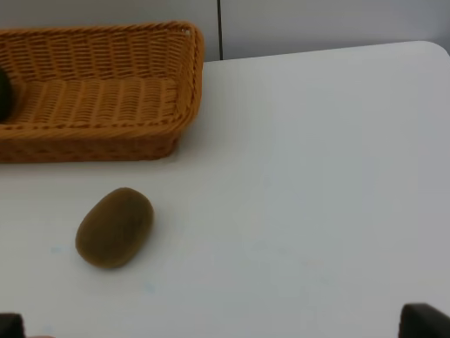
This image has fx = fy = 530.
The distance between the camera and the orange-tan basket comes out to 25 inches.
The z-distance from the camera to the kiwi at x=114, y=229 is 18 inches.
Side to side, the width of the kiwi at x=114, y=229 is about 3 inches.
